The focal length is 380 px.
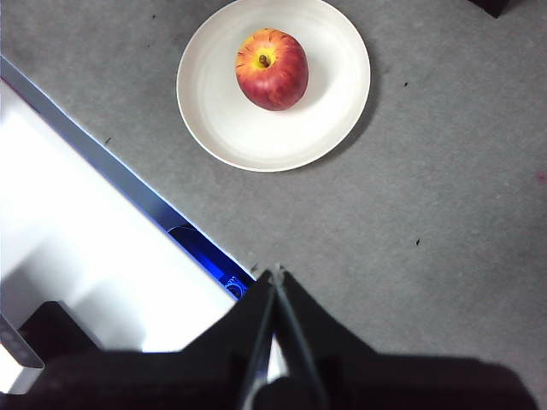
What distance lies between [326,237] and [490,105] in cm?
21.2

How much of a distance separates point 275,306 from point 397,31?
1.310 feet

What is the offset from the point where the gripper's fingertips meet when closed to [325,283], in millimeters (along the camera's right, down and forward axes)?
(44, 52, 242)

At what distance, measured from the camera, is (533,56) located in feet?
1.289

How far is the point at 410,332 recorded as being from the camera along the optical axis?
35.8 cm

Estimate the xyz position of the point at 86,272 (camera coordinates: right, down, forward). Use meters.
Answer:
(-0.202, 0.072, 0.405)

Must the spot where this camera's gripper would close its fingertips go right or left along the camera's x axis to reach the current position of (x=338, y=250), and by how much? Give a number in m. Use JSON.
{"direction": "right", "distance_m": 0.057}

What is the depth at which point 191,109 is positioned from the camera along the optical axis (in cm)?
41.1

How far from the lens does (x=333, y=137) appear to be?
389mm

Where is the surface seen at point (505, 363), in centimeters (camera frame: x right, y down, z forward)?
(20.1, 14.3, 34.5)

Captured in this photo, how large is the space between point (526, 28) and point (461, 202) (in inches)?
7.89

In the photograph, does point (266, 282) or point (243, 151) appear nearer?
point (266, 282)

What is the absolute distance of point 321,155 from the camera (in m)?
0.382

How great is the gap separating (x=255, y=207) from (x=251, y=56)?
0.482 ft

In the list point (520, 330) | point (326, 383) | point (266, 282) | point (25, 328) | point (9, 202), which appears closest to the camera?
point (326, 383)

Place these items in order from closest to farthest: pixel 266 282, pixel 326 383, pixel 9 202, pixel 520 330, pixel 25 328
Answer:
pixel 326 383 → pixel 266 282 → pixel 520 330 → pixel 25 328 → pixel 9 202

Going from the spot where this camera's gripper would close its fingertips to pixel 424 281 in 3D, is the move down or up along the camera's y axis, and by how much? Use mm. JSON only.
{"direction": "down", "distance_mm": 48}

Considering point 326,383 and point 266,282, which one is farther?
point 266,282

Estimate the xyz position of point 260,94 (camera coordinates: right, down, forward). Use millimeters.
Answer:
(-19, -105, 367)

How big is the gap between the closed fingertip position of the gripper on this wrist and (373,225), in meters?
0.264

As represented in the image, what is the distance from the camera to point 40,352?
0.390 meters

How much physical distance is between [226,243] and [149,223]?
86 millimetres

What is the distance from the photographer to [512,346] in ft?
1.137

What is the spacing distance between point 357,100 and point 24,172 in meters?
0.374

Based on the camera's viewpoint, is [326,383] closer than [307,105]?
Yes

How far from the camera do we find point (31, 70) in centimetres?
45.8

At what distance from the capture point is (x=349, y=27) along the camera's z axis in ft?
1.318
